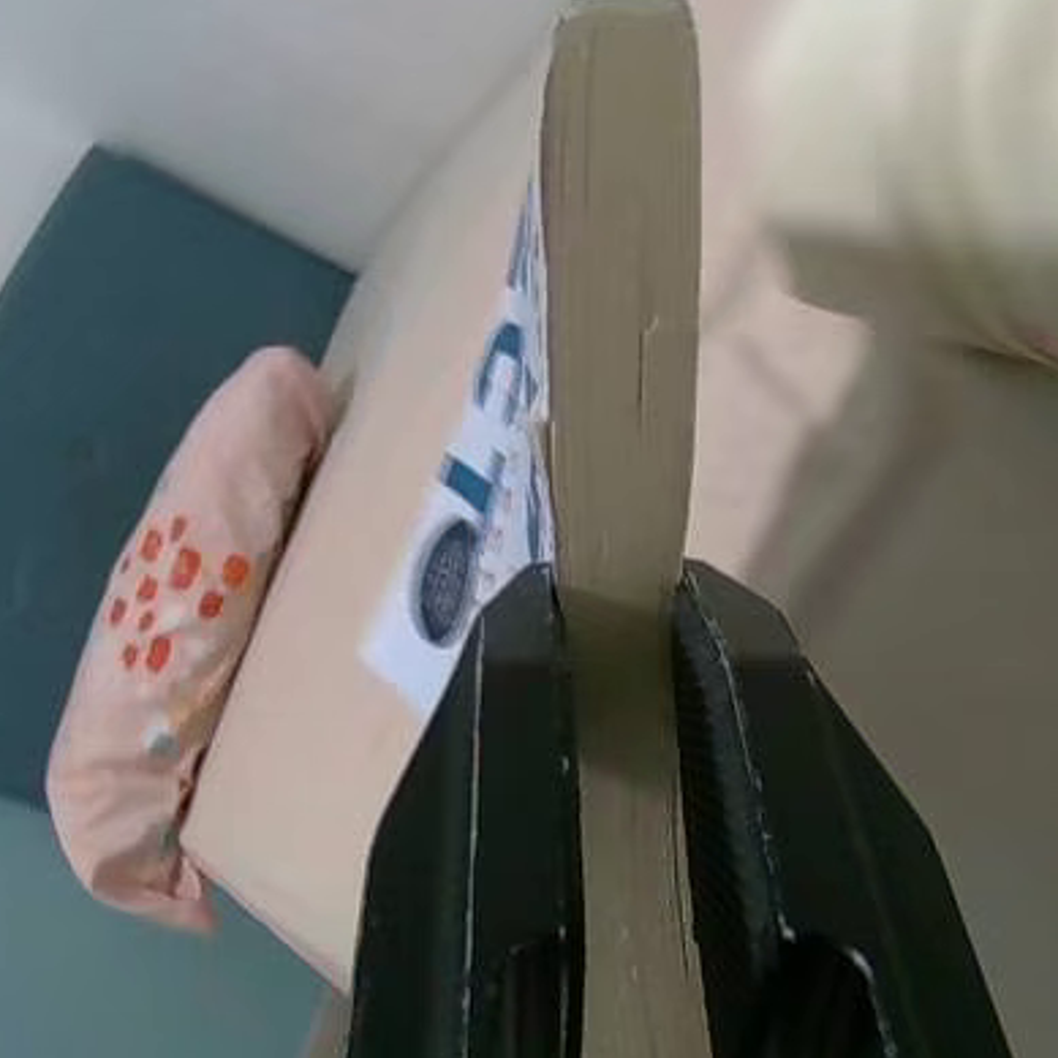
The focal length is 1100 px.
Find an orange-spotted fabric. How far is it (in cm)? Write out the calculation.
Pixel: (191, 572)
Edge pixels: (116, 903), (245, 363)
Size in the image = sqrt((245 - 116)^2 + (903 - 363)^2) = 555 px
Actual size: about 57.4 cm
Distance = focal length * actual size / size in the image = 1100 * 57.4 / 555 = 113.8 cm
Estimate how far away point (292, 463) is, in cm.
114.6
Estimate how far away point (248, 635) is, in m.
1.129
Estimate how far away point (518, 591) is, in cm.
10.3
